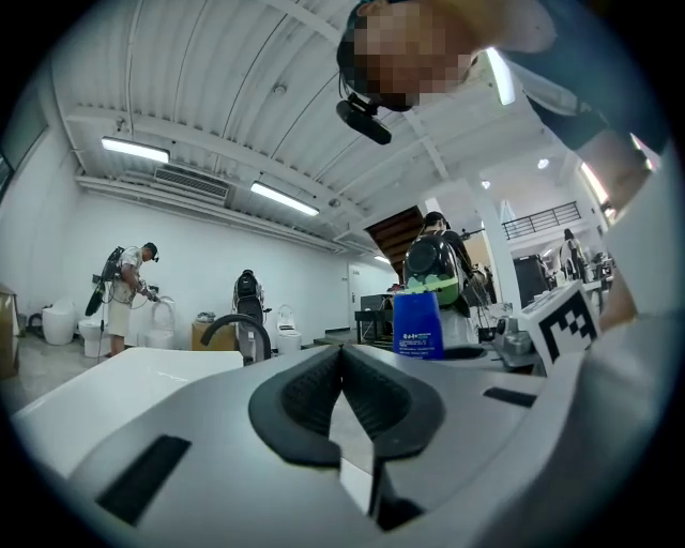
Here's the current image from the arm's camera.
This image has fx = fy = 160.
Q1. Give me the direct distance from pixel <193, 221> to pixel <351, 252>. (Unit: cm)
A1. 405.6 cm

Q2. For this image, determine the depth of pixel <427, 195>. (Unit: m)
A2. Somewhere near 2.351 m.

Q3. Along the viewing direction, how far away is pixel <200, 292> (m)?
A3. The depth is 2.266 m.

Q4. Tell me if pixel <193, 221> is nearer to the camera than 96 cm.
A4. no

